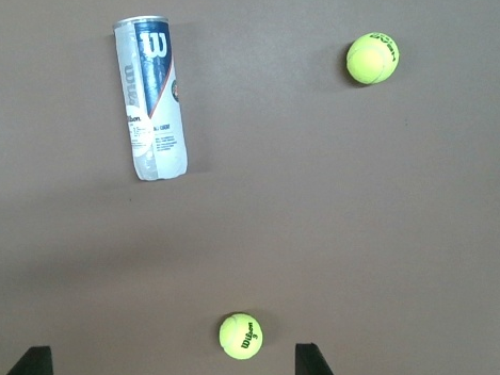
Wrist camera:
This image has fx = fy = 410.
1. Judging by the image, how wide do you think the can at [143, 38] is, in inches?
2.7in.
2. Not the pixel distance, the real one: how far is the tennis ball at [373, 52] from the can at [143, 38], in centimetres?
30.1cm.
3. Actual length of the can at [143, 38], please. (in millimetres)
206mm.
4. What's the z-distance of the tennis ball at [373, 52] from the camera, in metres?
0.541m.
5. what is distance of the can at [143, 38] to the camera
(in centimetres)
51.2cm.
